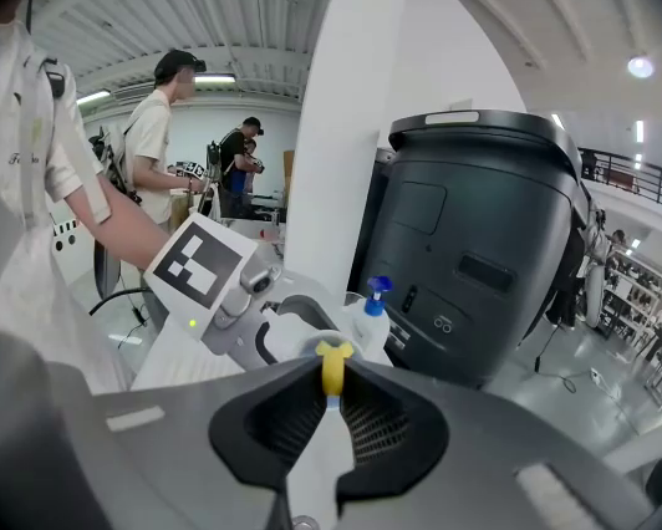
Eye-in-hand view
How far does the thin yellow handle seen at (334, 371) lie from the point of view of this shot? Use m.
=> The camera is 0.095 m from the thin yellow handle seen at (334, 371).
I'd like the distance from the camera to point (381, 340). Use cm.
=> Roughly 26.8 cm.
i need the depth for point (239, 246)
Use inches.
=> I'd estimate 5.9 in.
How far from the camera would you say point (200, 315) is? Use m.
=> Roughly 0.124 m from the viewpoint.
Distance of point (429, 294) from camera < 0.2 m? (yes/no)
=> No.
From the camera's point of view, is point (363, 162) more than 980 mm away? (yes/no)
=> No.
